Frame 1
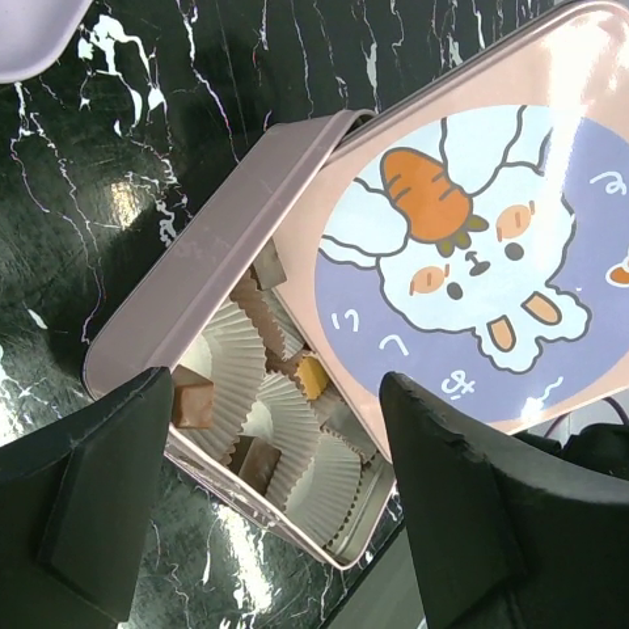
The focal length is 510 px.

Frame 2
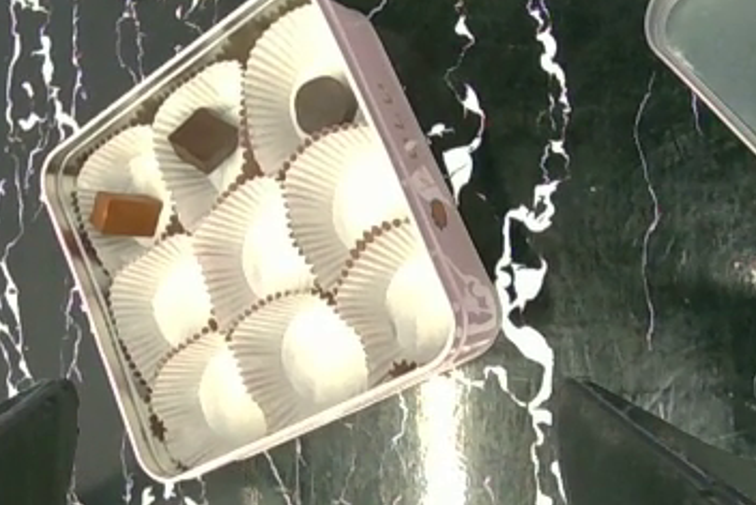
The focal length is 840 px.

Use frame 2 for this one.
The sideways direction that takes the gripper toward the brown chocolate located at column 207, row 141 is left.
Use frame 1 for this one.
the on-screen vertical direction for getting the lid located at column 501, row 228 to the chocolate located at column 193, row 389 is down
